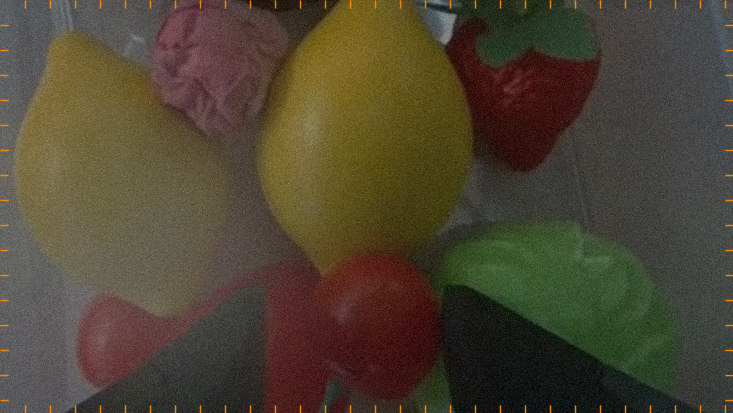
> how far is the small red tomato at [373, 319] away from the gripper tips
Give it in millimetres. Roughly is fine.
9mm
